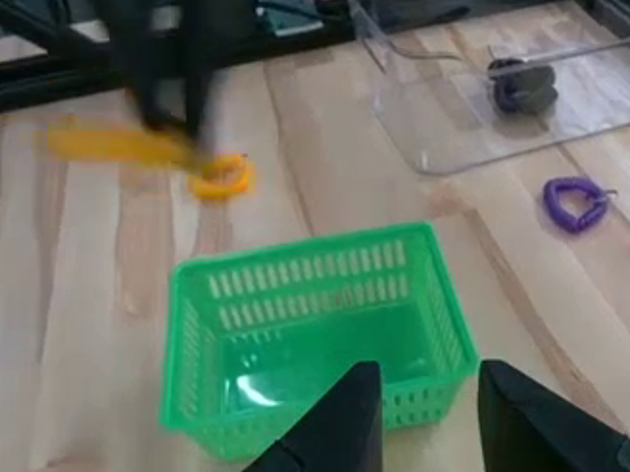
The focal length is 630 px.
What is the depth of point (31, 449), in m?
0.348
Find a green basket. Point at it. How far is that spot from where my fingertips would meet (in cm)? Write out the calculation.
Where the fingertips would meet: at (444, 393), depth ≈ 10.9 cm
Green basket: at (306, 307), depth ≈ 39.0 cm
Forward = object depth - fingertip depth = 39.0 - 10.9 = 28.1 cm
Right of the fingertips ≈ -5.9 cm
Down from the fingertips ≈ -0.5 cm
Total distance = sqrt(forward^2 + right^2 + down^2) = sqrt(28.1^2 + (-5.9)^2 + (-0.5)^2) = 28.7 cm
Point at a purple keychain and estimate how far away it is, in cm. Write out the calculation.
Position in the image: (575, 223)
Edge pixels: (544, 187), (602, 217)
Span in pixels = sqrt((602 - 544)^2 + (217 - 187)^2) = 65 px
Actual span ≈ 4.8 cm
Distance = focal length * actual span / span in pixels = 630 * 4.8 / 65 = 46.5 cm
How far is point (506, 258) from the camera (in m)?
0.425
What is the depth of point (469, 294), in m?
0.404
